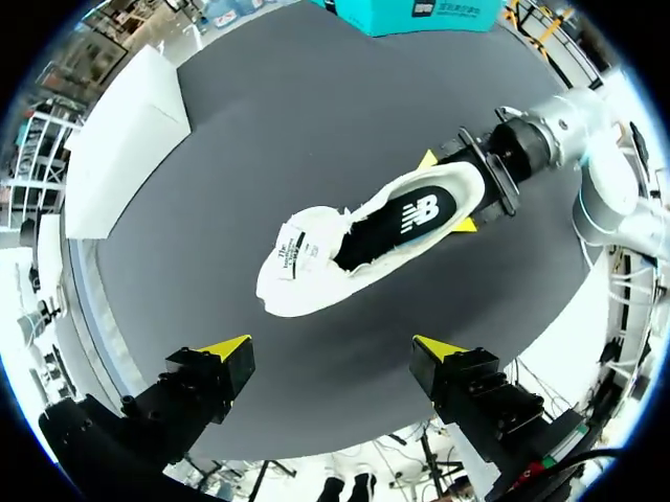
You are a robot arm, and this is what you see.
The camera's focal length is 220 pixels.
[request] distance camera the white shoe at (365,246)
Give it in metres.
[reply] About 0.260 m.
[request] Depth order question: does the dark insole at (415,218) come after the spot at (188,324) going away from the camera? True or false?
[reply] False.
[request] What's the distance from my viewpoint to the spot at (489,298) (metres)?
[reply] About 0.281 m.
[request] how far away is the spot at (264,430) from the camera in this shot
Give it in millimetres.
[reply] About 331 mm.
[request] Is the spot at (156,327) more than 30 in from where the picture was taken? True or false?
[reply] False.
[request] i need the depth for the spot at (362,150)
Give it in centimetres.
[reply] About 28.7 cm.
